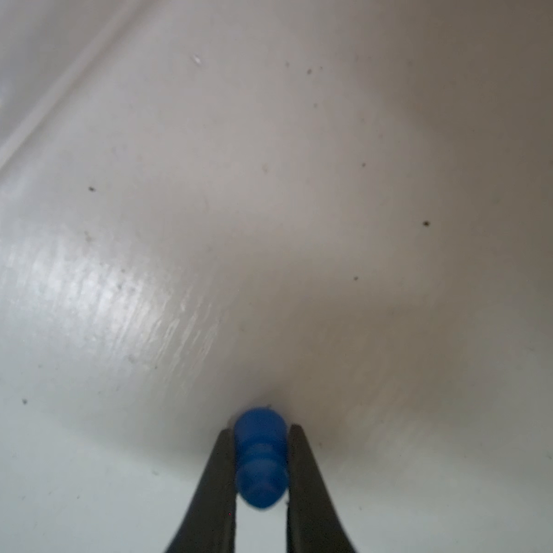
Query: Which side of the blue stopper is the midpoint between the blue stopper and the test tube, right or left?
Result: Left.
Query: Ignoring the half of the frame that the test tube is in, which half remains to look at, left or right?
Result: Right.
